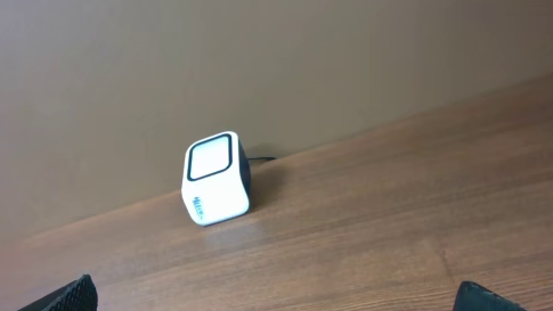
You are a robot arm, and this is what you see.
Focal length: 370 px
<question>Say how far point 13,88 is from point 10,201.
(A) 9.6 inches
(B) 4.7 inches</question>
<answer>(A) 9.6 inches</answer>
<question>Which is the more distant of point 13,88 and point 489,168?
(A) point 489,168
(B) point 13,88</question>
<answer>(B) point 13,88</answer>
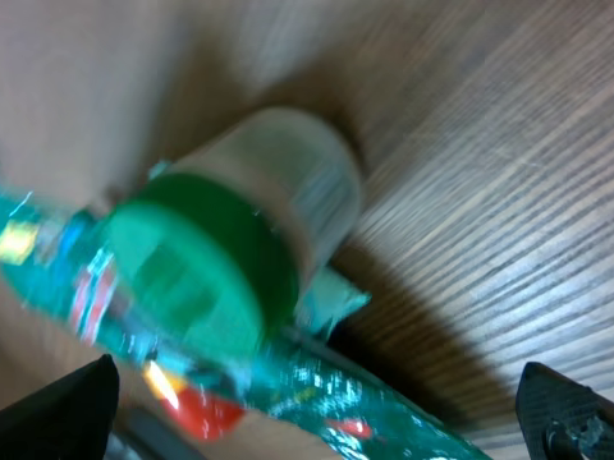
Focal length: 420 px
<question>Say how far point 595,120 is from point 351,81.
(A) 25.0 inches
(B) 3.2 inches
(C) 12.6 inches
(D) 6.4 inches</question>
<answer>(B) 3.2 inches</answer>
<question>Which is the more distant of point 31,47 and point 351,81?
(A) point 31,47
(B) point 351,81</question>
<answer>(A) point 31,47</answer>
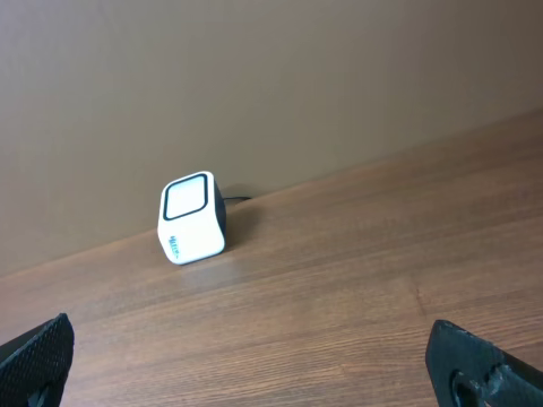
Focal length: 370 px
<question>Say how far point 482,308 is from point 399,322.
(A) 5.2 inches
(B) 3.6 inches
(C) 2.5 inches
(D) 7.4 inches</question>
<answer>(C) 2.5 inches</answer>
<question>Which is the more distant of point 399,322 and point 292,102?
(A) point 292,102
(B) point 399,322</question>
<answer>(A) point 292,102</answer>
